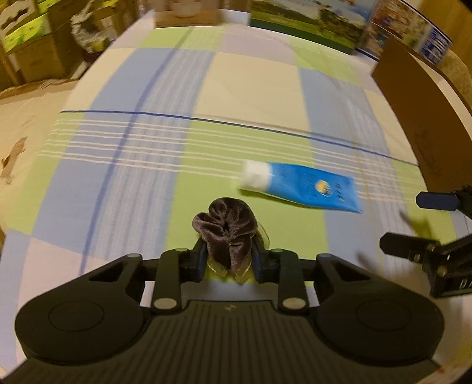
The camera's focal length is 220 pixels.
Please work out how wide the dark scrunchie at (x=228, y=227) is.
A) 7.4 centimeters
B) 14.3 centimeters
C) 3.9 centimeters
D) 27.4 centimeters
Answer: C) 3.9 centimeters
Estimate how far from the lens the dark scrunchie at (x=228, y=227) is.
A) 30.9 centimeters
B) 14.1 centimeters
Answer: B) 14.1 centimeters
